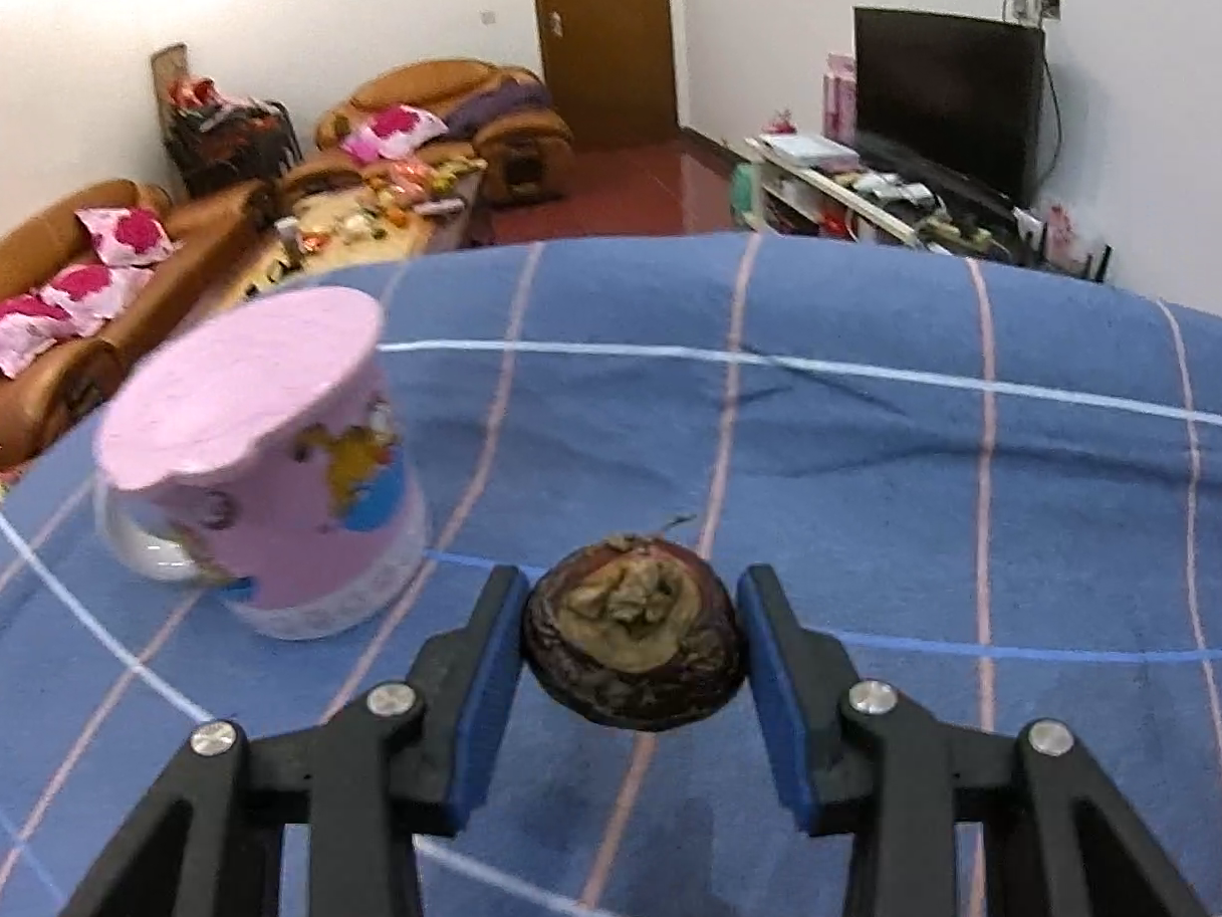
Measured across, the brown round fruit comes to 38 millimeters.
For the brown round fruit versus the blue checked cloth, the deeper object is the blue checked cloth.
